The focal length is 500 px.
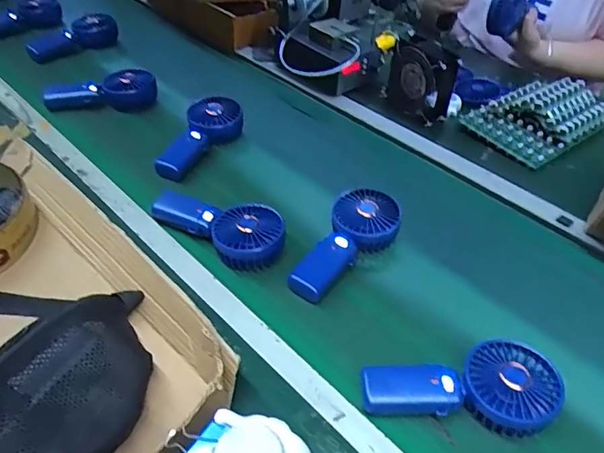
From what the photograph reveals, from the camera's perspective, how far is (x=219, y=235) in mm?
607

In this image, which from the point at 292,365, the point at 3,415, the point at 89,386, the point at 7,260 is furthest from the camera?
the point at 7,260

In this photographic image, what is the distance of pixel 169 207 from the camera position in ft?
2.138

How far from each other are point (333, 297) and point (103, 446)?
288mm

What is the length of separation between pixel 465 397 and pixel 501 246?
0.881 ft

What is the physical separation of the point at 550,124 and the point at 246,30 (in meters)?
0.600

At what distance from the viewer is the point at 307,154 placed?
32.70 inches

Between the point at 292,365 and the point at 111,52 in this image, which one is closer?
the point at 292,365

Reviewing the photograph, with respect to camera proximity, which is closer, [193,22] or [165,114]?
[165,114]

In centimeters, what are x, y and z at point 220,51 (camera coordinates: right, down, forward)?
(-17.4, -37.7, 108.2)

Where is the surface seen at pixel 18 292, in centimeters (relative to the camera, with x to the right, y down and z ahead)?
(-29.7, 6.9, 52.7)

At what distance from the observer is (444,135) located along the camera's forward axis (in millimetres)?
866

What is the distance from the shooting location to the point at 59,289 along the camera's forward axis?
0.545 meters

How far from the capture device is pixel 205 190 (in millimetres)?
754

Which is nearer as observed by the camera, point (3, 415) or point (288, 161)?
point (3, 415)

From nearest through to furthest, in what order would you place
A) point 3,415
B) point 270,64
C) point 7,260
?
point 3,415 → point 7,260 → point 270,64

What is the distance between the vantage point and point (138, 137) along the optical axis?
0.867m

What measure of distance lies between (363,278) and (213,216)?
0.202m

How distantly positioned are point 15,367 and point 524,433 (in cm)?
44.2

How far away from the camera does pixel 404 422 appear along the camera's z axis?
0.478 metres

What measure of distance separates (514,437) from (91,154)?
697 mm

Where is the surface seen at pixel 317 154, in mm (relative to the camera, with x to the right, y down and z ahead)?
(26, -118, 831)

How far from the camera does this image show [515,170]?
78.3 cm
